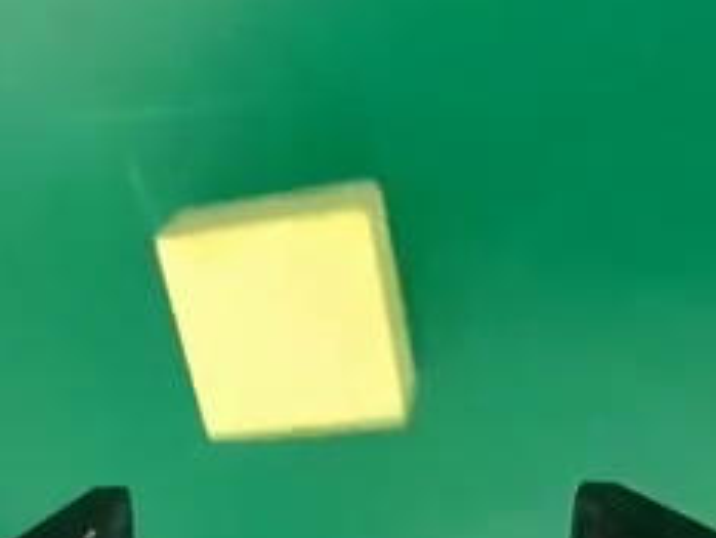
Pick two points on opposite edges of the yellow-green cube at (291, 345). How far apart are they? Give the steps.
Real size ≈ 3.6 cm
Opposite edges: (265, 194), (307, 434)
Size in the image = √((307 - 265)² + (434 - 194)²) = 244 px
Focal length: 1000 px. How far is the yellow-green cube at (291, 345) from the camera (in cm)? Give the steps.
Distance from the camera = focal length · real size / size in the image = 1000 · 3.6 / 244 = 14.8 cm
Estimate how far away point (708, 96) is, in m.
0.133
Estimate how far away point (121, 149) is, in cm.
15.4
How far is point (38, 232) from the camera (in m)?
0.163
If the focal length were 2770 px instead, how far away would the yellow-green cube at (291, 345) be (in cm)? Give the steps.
Distance from the camera = focal length · real size / size in the image = 2770 · 3.6 / 244 = 40.9 cm
